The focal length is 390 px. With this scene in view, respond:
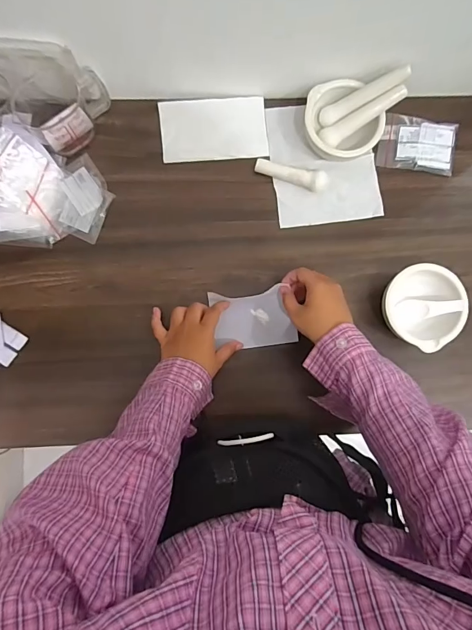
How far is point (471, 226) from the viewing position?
520 mm

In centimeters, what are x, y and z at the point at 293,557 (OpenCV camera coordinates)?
(3.6, 15.1, 24.2)

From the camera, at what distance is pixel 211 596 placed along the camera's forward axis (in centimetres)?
24.0

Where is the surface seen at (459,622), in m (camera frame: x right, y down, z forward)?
(0.118, 0.163, 0.205)

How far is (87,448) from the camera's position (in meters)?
0.346

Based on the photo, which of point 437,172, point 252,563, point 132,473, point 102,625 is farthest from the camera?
point 437,172

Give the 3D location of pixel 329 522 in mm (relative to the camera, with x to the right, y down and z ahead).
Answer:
(80, 177, 332)

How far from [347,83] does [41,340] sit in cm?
49.9

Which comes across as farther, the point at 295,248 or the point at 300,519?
the point at 295,248

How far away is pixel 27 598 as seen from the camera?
24.3 cm

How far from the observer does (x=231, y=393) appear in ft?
1.754

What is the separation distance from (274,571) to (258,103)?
0.525 meters

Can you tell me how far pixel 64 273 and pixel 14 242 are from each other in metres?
0.072

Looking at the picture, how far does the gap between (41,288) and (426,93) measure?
57.7cm

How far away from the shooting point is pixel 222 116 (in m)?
0.523

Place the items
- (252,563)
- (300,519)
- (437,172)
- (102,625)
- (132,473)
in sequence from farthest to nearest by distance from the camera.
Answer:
(437,172)
(132,473)
(300,519)
(252,563)
(102,625)

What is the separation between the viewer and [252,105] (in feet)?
1.715

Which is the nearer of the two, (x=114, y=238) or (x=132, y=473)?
(x=132, y=473)

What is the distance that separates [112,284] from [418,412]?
1.254 feet

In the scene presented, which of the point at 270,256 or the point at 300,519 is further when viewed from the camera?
the point at 270,256

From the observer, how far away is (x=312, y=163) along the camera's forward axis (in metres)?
0.512

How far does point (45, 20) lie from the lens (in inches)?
17.38

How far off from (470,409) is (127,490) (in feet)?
1.497
